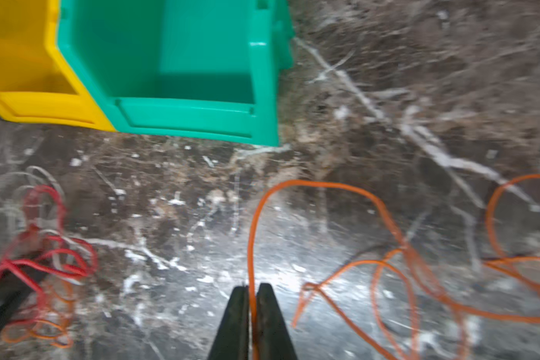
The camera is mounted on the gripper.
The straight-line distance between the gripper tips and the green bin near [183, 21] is 19.3 centimetres.
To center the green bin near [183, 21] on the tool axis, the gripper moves 5.7 centimetres to the left and 8.2 centimetres up.
